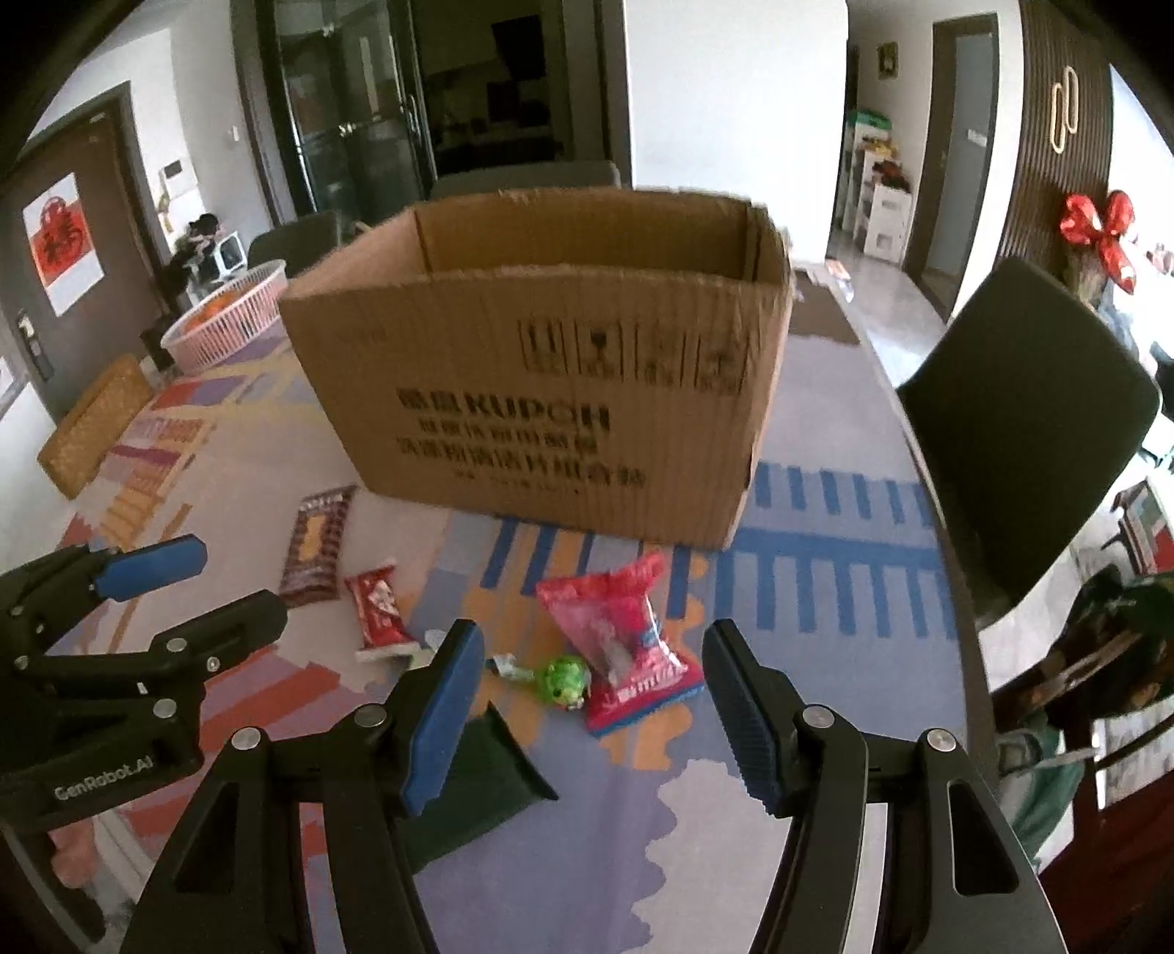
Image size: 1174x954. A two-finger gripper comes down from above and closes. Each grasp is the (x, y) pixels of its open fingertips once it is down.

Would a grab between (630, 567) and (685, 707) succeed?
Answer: No

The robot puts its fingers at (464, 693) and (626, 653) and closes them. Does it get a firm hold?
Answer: No

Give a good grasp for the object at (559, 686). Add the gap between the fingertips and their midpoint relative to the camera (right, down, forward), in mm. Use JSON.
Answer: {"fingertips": [[514, 681], [689, 633]], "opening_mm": 84, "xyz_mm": [4, 70, 198]}

